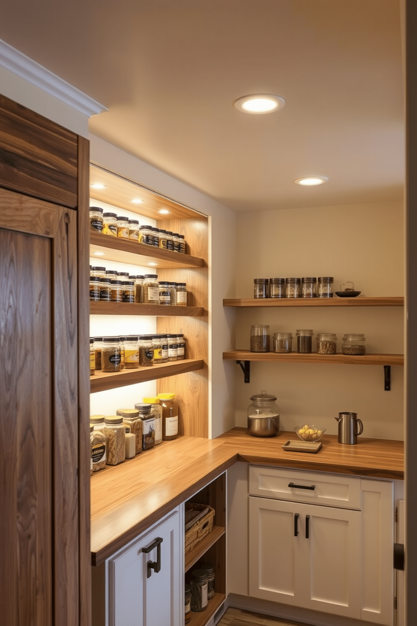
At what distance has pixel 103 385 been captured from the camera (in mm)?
2039

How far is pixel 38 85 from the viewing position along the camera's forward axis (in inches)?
61.3

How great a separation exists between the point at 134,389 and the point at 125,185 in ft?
4.02

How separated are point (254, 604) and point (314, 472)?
2.95ft

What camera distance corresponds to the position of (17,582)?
4.51 ft

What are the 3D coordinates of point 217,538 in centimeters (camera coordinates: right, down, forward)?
(5, 121, 275)

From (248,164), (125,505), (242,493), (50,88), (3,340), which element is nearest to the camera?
(3,340)

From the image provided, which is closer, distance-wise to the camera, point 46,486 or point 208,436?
point 46,486

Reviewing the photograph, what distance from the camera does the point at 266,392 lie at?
3561 millimetres

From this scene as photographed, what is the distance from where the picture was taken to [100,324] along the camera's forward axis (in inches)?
104

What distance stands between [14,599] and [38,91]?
145cm

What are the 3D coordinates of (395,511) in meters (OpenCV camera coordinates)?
(0.96, 1.02, 2.63)

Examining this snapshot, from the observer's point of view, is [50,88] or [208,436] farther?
[208,436]

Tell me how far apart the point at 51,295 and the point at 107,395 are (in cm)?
132

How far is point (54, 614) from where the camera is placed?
4.94 ft

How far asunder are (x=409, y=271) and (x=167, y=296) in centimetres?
226

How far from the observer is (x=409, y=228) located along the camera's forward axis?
63 cm

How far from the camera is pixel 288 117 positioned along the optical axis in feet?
6.11

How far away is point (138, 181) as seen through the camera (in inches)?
92.3

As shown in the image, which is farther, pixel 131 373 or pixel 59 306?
pixel 131 373

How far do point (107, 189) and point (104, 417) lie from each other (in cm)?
110

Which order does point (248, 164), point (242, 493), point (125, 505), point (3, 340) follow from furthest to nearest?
point (242, 493) > point (248, 164) > point (125, 505) > point (3, 340)

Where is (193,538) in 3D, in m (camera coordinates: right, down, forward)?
(-0.08, 1.11, 2.54)
